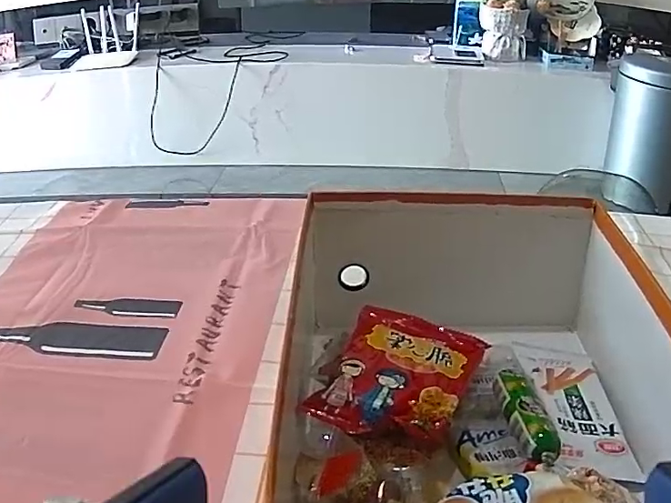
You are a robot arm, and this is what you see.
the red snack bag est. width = 7.8 cm
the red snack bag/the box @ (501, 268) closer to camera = the red snack bag
